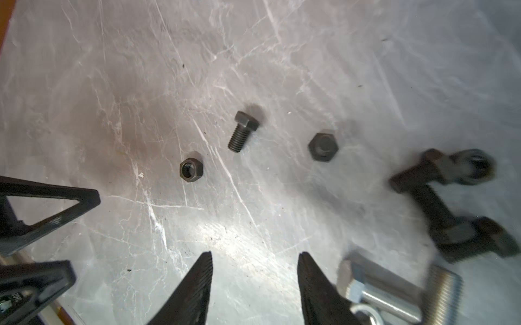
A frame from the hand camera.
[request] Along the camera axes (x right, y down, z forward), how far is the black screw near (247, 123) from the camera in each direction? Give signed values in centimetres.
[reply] (-0.7, -2.8, 15.7)
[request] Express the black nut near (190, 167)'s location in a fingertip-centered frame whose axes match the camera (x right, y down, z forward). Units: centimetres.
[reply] (-6.6, -4.1, 9.8)
